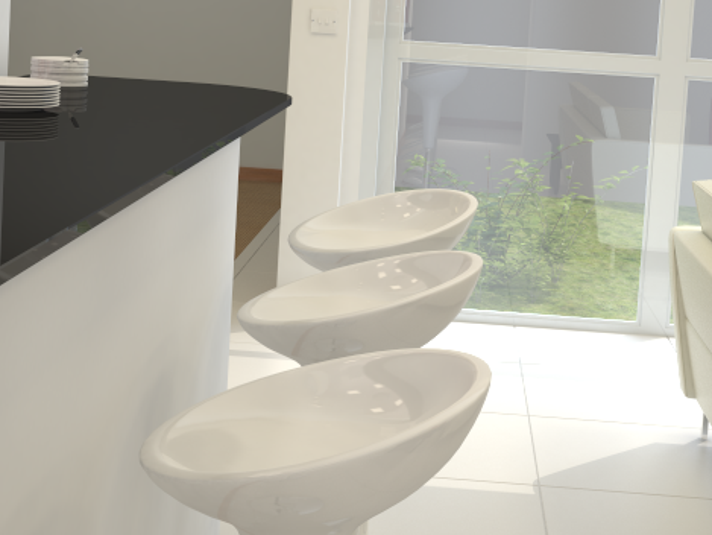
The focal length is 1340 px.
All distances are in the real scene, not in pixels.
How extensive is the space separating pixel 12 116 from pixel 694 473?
2.75m

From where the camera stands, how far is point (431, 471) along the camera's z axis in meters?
1.65

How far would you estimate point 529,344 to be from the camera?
5.94m

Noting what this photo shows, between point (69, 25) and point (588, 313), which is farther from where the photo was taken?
point (69, 25)

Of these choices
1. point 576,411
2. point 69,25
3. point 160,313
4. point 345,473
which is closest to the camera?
point 345,473

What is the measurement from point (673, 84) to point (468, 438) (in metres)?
2.18

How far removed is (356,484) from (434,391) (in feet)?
1.04

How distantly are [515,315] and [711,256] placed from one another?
2164mm

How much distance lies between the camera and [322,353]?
233 cm

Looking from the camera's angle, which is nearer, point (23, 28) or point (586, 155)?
point (586, 155)

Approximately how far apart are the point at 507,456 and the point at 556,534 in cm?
63

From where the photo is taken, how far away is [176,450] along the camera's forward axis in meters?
1.74

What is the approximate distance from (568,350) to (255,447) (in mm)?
4222

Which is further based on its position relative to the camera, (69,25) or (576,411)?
(69,25)

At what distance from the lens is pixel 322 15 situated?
5890 millimetres

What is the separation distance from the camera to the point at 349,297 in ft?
8.64

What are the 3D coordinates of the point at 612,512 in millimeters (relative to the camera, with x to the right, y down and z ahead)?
(759, 717, 4075)

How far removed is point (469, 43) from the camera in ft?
19.8

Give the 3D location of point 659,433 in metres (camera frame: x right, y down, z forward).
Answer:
(1.07, 0.58, 4.82)

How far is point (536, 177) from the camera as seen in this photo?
20.1ft

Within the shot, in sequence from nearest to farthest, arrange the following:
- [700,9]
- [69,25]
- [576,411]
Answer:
1. [576,411]
2. [700,9]
3. [69,25]

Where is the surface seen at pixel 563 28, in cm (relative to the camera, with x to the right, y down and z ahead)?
(94, -108, 598)

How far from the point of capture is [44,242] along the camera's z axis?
4.57ft
